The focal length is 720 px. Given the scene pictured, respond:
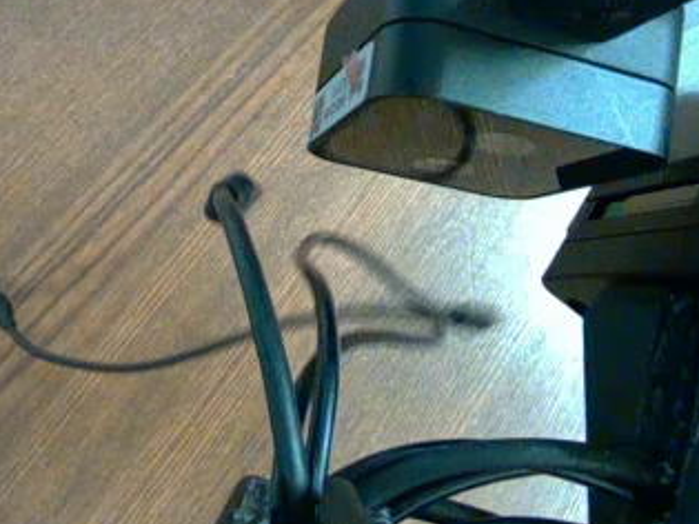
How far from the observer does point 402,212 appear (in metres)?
0.37

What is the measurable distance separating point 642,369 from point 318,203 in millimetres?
257

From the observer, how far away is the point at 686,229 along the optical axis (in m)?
0.12

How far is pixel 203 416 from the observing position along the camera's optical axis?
316mm

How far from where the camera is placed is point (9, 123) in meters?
0.34

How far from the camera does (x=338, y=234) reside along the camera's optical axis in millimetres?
357

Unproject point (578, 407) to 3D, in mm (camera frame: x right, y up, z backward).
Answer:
(111, -71, -355)

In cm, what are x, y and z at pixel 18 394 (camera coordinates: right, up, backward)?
(-14.2, -5.7, -30.2)

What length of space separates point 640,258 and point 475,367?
0.765ft

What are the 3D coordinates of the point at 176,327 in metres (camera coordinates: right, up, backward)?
(-0.079, -0.030, -0.325)

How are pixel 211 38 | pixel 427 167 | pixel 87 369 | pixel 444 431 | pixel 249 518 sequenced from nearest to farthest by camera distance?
pixel 249 518 < pixel 427 167 < pixel 87 369 < pixel 444 431 < pixel 211 38

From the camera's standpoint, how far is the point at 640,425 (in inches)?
4.42

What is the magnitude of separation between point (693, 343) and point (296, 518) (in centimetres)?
6.7

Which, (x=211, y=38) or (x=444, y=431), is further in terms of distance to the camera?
(x=211, y=38)

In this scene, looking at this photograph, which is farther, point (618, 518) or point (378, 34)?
point (618, 518)

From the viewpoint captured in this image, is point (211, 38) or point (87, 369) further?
point (211, 38)

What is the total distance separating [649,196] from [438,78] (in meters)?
0.07

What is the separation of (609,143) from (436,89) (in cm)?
2.5

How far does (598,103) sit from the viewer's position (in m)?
0.09

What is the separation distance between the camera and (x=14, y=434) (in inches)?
11.67

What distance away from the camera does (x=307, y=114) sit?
0.37m

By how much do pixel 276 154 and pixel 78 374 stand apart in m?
0.14

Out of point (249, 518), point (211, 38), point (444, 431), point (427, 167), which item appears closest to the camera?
point (249, 518)
